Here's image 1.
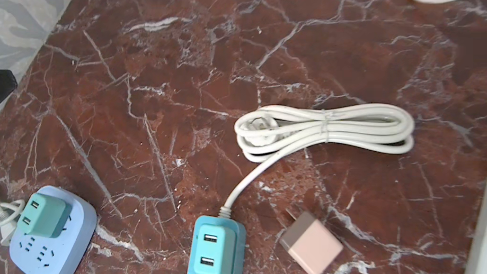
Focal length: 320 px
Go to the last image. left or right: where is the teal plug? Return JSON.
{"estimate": "left"}

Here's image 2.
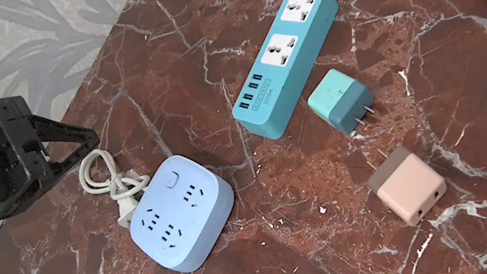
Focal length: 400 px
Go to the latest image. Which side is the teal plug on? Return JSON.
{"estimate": "right"}

